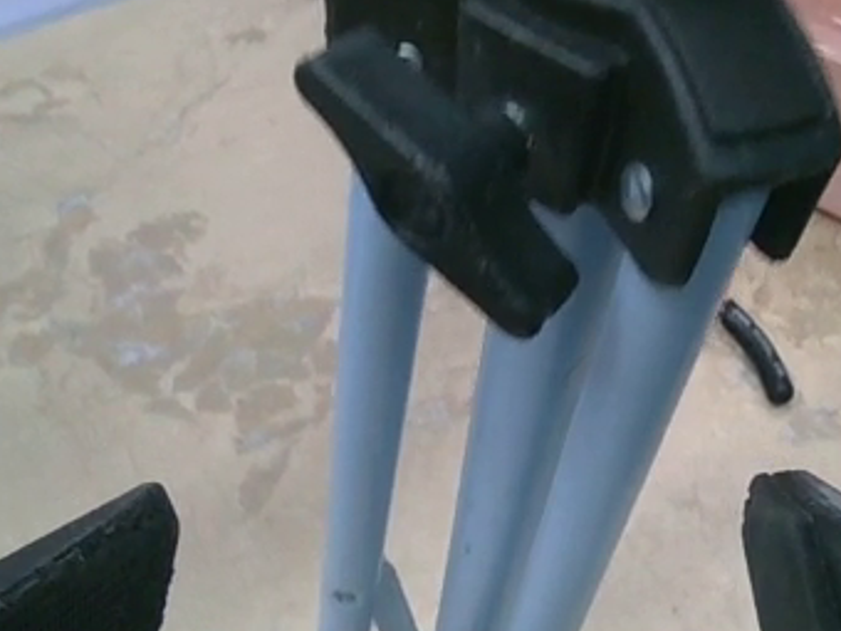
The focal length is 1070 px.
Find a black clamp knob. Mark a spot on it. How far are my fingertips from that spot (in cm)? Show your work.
Where the fingertips would meet: pixel (476, 497), depth ≈ 14.8 cm
Black clamp knob: pixel (434, 152), depth ≈ 12.5 cm
Ahead = object depth - fingertip depth = 12.5 - 14.8 = -2.3 cm
Right of the fingertips ≈ -0.4 cm
Down from the fingertips ≈ -4.4 cm
Total distance = √(ahead² + right² + down²) = √((-2.3)² + (-0.4)² + (-4.4)²) = 5.0 cm
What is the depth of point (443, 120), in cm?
12.8
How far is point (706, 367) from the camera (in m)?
0.500
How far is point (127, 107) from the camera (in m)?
0.565
